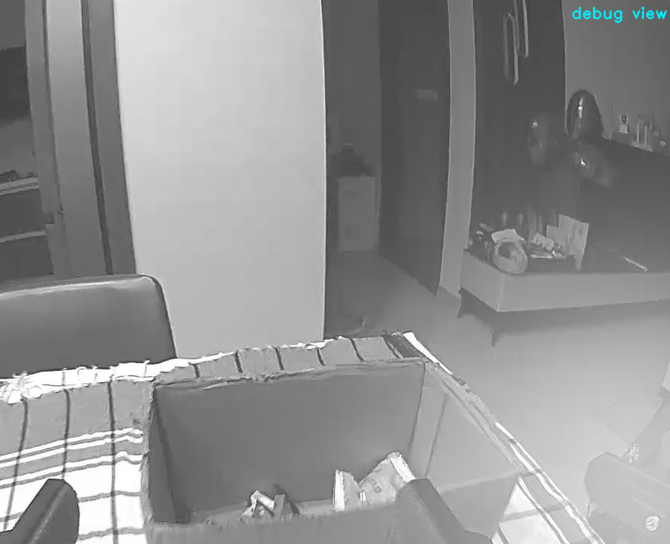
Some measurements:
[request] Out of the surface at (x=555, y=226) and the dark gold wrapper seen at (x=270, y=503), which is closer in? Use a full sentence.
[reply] When the surface at (x=555, y=226) and the dark gold wrapper seen at (x=270, y=503) are compared by distance to the camera, the closer is the dark gold wrapper seen at (x=270, y=503).
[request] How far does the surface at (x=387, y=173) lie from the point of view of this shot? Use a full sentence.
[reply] The estimated depth of the surface at (x=387, y=173) from the camera is 3.57m.
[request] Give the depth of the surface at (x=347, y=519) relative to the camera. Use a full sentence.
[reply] From where the picture was taken, the surface at (x=347, y=519) is about 0.23m away.
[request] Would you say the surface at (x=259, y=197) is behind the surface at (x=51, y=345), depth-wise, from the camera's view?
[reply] Yes
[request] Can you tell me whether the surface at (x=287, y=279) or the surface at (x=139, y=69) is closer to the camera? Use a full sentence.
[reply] Checking the surface at (x=287, y=279) against the surface at (x=139, y=69), the one with less depth is the surface at (x=139, y=69).
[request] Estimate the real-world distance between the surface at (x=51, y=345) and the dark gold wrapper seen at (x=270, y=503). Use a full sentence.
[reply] The real-world distance between the surface at (x=51, y=345) and the dark gold wrapper seen at (x=270, y=503) is approximately 0.48m.
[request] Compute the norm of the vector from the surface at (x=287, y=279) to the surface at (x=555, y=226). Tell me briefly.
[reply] Straight-line distance, the surface at (x=287, y=279) to the surface at (x=555, y=226): 1.84m.
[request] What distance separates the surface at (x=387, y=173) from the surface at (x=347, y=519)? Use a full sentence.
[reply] The vector from the surface at (x=387, y=173) to the surface at (x=347, y=519) has a length of 3.47m.
